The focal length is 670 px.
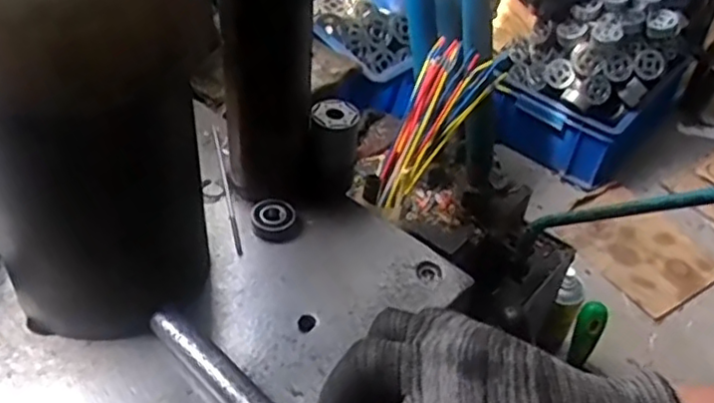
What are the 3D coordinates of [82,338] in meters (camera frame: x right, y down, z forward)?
(-0.179, 0.089, 0.440)

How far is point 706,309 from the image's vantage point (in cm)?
109.0

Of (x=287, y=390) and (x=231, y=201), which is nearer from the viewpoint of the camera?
(x=287, y=390)

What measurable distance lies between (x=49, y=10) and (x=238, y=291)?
25.2cm

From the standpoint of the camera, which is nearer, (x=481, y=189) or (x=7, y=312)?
(x=7, y=312)

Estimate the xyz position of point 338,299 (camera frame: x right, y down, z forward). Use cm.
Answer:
(-1.3, 7.0, 47.8)

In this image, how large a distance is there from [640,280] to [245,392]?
2.957ft

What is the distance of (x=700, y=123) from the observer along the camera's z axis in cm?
149.7

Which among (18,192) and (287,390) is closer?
(18,192)

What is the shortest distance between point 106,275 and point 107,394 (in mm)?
73

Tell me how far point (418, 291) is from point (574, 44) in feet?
2.901

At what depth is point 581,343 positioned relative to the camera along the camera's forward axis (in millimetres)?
771

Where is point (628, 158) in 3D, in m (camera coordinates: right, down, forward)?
(0.579, -0.092, 1.428)

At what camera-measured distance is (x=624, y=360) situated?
101.3 centimetres

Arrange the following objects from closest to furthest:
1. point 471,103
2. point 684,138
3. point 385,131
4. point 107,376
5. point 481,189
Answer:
1. point 107,376
2. point 471,103
3. point 481,189
4. point 385,131
5. point 684,138

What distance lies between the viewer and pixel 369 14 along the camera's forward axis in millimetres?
1112

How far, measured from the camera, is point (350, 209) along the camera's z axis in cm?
55.3

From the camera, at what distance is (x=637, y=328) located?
106.8 cm

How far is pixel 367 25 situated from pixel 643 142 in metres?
0.703

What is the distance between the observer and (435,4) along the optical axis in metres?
0.614

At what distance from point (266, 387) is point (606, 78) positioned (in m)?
1.004

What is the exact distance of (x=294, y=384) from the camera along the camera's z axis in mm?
425

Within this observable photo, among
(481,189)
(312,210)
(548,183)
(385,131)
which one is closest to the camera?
(312,210)
